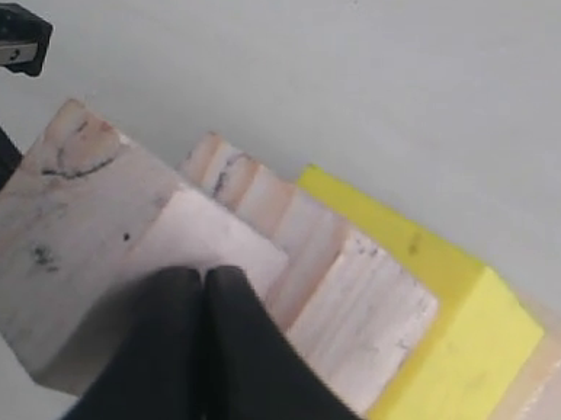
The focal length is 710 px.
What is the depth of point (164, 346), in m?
0.09
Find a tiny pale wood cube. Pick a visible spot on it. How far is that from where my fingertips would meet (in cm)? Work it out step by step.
Where the fingertips would meet: at (203, 323), depth: about 12.0 cm
Tiny pale wood cube: at (90, 215), depth: about 12.2 cm
Ahead = object depth - fingertip depth = 12.2 - 12.0 = 0.2 cm
Right of the fingertips: about -1.9 cm
Down from the fingertips: about -1.8 cm
Straight-line distance = sqrt(ahead^2 + right^2 + down^2) = sqrt(0.2^2 + (-1.9)^2 + (-1.8)^2) = 2.6 cm
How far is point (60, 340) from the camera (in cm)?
11.5
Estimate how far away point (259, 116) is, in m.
0.42
